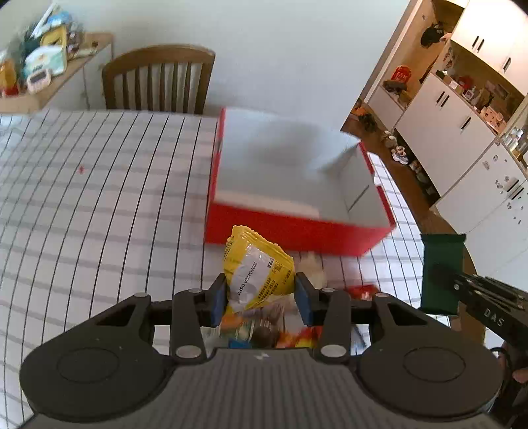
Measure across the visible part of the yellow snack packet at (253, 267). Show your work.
Actual size: about 3.9 cm
Edges: (224, 270), (293, 265)
Apparent size = sqrt((293 - 224)^2 + (270 - 265)^2) = 69 px
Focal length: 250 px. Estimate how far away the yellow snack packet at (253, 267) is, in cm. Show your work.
Depth = focal length * actual size / apparent size = 250 * 3.9 / 69 = 14.1 cm
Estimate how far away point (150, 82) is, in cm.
79.4
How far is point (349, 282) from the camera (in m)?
0.389
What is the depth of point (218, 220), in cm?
30.5
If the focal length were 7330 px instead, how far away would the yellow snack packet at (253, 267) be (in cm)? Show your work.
Depth = focal length * actual size / apparent size = 7330 * 3.9 / 69 = 414.3 cm
